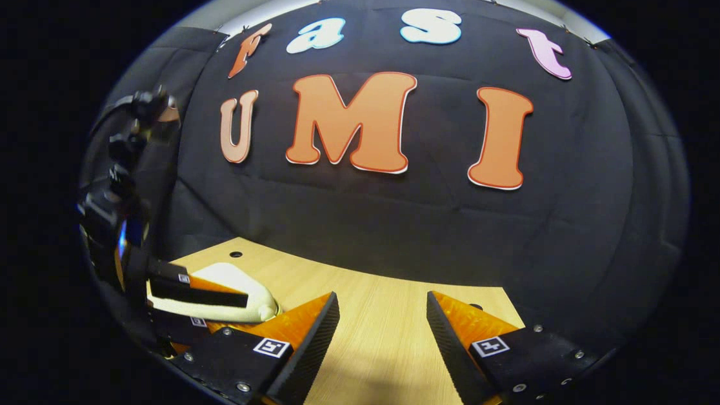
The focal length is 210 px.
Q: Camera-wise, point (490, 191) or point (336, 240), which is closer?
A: point (490, 191)
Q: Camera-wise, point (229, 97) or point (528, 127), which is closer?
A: point (528, 127)
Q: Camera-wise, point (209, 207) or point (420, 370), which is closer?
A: point (420, 370)
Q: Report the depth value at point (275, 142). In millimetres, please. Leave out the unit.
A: 592
